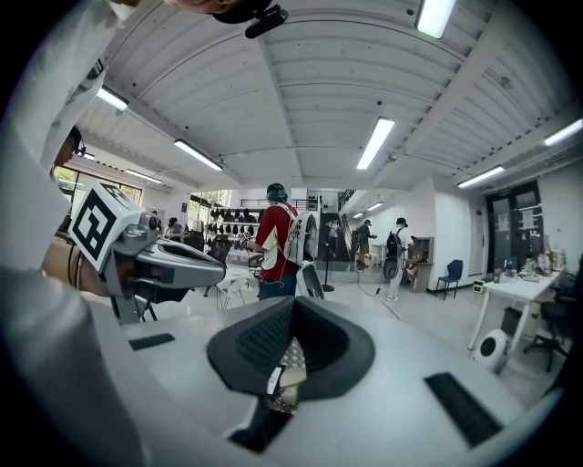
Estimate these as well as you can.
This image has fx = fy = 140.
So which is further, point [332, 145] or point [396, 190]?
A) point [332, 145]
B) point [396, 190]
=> B
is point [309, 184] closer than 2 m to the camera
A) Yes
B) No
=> B
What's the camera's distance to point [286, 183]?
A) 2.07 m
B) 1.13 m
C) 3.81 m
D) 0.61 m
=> C
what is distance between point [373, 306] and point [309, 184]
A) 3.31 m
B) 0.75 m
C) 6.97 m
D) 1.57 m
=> A
